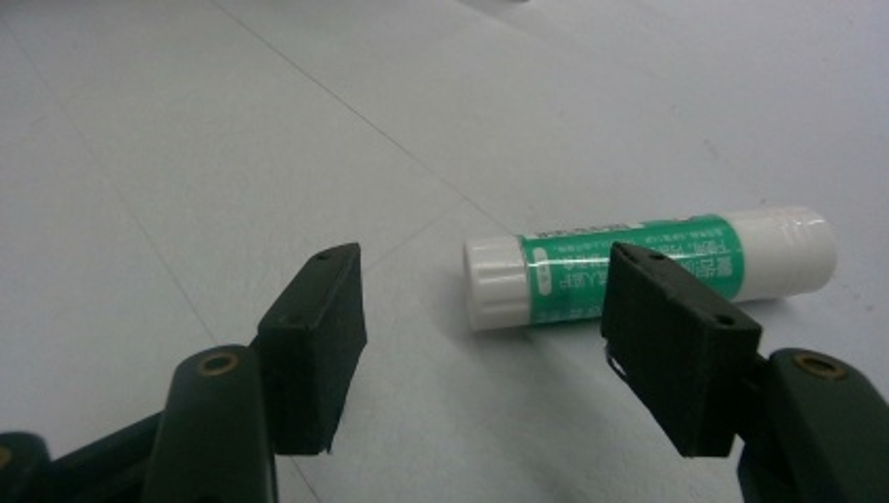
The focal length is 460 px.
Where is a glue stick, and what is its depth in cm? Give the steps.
Location: (581, 273)
Opposite edges: (467, 286), (836, 246)
Size in the image = sqrt((836 - 467)**2 + (286 - 246)**2) = 371 px
True size ~ 9.8 cm
Depth = focal length * true size / size in the image = 460 * 9.8 / 371 = 12.2 cm
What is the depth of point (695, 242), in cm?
11.9
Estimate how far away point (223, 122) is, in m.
0.192
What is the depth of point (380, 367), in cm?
13.0
